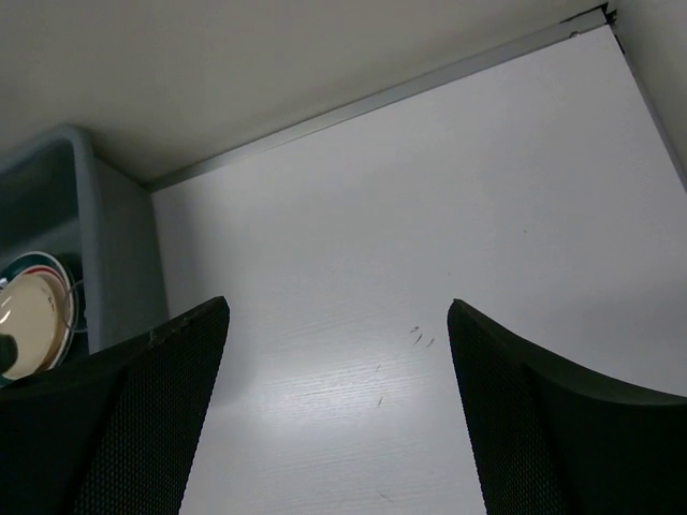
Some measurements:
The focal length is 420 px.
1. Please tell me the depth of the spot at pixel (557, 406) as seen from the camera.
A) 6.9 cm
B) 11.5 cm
A
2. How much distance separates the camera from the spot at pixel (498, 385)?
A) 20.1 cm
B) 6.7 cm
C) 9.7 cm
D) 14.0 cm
C
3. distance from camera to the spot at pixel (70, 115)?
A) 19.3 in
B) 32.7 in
A
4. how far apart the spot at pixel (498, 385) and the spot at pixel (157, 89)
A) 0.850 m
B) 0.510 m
B
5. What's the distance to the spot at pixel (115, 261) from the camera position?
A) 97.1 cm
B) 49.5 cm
B
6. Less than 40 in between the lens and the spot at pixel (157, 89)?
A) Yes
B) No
A
